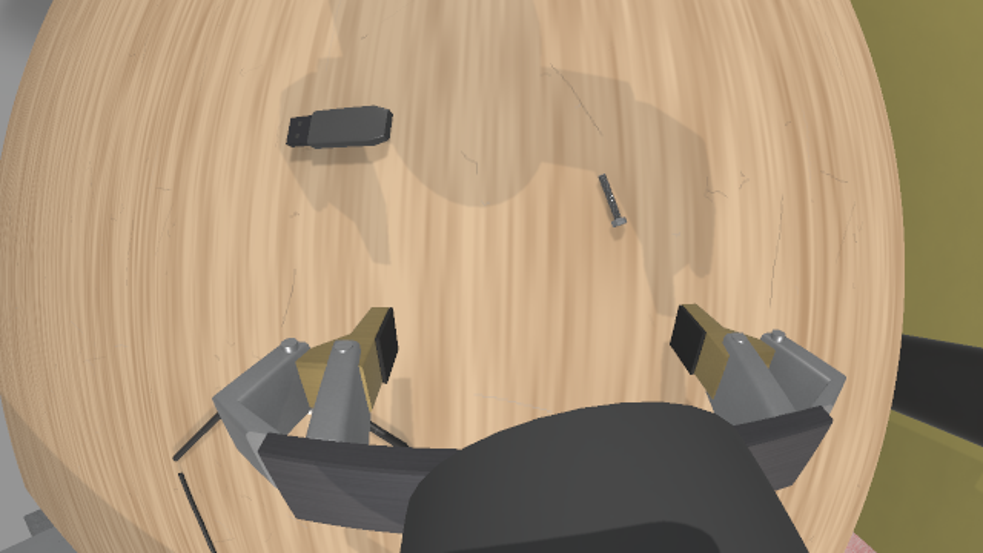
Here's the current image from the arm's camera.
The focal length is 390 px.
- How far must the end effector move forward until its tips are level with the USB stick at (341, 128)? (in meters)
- 0.045 m.
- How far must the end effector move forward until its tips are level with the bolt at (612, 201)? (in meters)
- 0.024 m.
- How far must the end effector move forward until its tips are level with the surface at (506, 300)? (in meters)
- 0.019 m.
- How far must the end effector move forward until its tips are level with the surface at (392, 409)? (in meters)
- 0.007 m.
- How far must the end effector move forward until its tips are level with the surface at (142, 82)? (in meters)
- 0.103 m.
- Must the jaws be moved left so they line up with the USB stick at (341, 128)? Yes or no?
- Yes.
